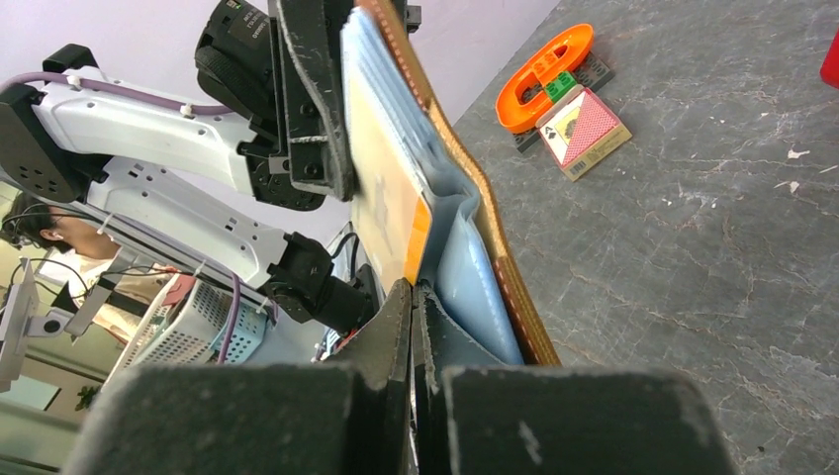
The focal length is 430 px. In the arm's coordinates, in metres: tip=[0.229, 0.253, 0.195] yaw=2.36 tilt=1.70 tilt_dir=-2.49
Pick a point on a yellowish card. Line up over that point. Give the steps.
Yellowish card: pixel (392, 212)
Spot straight below the gripper: (658, 451)
Offset right in the picture ≈ 0.018 m (as if seen from straight overhead; perspective puts the point's pixel left of the landing spot)
Offset up in the picture ≈ 0.002 m
Picture right, in the arm's axes = (cos(yaw), sin(yaw)) = (cos(2.36), sin(2.36)) = (-0.710, 0.704)
Picture up, in the arm's axes = (-sin(yaw), cos(yaw)) = (-0.704, -0.710)
Move = offset right · picture right + offset up · picture up = 0.018 · (-0.710, 0.704) + 0.002 · (-0.704, -0.710) = (-0.014, 0.011) m
Goal = tip + move = (0.229, 0.253) + (-0.014, 0.011) = (0.215, 0.264) m
Length of the move = √((-0.014)² + 0.011²) = 0.018 m
Already lined up (within 0.02 m)? 0.018 < 0.02, so yes
